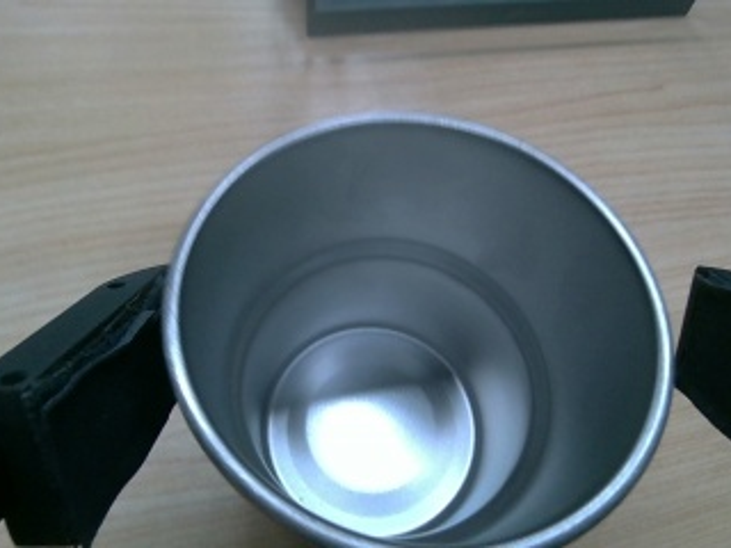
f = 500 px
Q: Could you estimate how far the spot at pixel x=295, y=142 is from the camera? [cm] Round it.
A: 8 centimetres
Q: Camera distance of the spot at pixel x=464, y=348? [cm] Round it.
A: 11 centimetres
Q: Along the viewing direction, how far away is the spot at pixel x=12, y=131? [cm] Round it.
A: 20 centimetres
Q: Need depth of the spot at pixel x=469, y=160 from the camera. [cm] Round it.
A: 10 centimetres
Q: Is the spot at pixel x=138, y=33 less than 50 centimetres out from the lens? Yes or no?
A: yes
